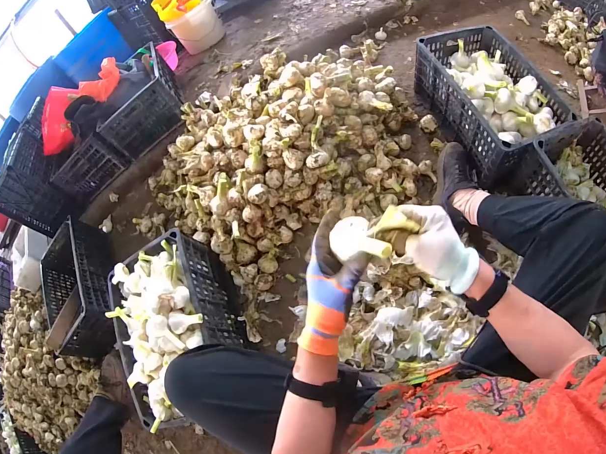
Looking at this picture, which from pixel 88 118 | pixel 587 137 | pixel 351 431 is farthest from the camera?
pixel 88 118

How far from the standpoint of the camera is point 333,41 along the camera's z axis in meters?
1.01

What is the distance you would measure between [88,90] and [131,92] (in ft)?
0.57

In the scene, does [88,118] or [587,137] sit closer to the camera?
[587,137]

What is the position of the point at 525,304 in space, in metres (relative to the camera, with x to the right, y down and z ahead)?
(0.261, 0.095, 0.283)

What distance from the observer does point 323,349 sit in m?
0.35

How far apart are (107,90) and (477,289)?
1189 mm

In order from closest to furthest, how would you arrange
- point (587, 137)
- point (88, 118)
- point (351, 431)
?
1. point (351, 431)
2. point (587, 137)
3. point (88, 118)

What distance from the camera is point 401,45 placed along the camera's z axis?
1.00 metres

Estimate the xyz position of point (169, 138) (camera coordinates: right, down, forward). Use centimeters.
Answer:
(-49.2, -31.8, 99.7)

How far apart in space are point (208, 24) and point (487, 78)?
111.4cm

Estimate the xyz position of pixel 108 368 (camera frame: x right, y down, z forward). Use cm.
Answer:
(-70.0, 48.8, 82.3)

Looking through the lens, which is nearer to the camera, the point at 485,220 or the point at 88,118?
the point at 485,220

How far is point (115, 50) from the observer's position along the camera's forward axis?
1.35 meters

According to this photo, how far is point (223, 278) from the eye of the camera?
803 mm

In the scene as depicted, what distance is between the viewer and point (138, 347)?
1.836 feet

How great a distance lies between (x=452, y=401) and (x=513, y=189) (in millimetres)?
636

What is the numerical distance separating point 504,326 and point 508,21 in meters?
1.43

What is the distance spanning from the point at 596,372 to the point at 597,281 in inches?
9.98

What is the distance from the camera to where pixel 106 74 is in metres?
0.85

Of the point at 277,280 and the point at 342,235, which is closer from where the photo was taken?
the point at 342,235

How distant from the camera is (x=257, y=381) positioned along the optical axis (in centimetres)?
35.6

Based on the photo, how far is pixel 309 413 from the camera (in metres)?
0.33
